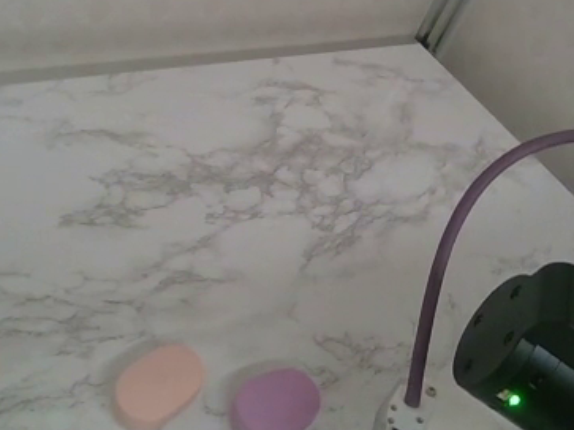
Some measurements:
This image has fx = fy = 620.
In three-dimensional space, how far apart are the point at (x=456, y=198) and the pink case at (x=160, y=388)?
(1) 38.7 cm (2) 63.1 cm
(1) 38.7 cm
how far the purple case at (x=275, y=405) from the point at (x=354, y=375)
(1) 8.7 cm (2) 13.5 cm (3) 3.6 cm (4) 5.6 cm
(1) 8.7 cm
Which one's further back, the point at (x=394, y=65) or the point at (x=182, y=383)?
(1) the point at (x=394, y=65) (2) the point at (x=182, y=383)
(1) the point at (x=394, y=65)
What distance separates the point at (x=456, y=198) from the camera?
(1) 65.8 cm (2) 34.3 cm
(1) 65.8 cm
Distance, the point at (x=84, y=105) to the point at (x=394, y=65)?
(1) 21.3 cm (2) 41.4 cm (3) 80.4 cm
(2) 41.4 cm
